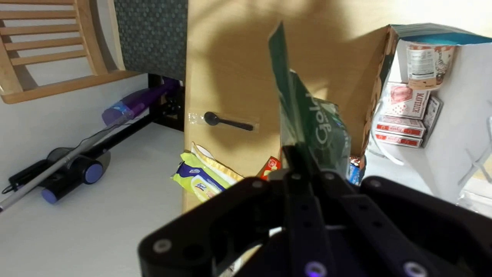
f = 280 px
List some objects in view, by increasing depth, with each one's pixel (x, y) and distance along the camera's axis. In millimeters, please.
1. paper cup: [428, 65], 471 mm
2. playing card box: [434, 105], 511 mm
3. playing card box: [413, 127], 527 mm
4. playing card box: [404, 101], 548 mm
5. playing card box: [386, 137], 554 mm
6. red packet: [273, 164], 713 mm
7. black plastic spoon: [210, 117], 738 mm
8. yellow wipes package: [192, 175], 796 mm
9. wooden chair: [12, 92], 909 mm
10. dark gray patterned cushion: [153, 33], 1029 mm
11. purple vacuum cleaner: [64, 169], 1085 mm

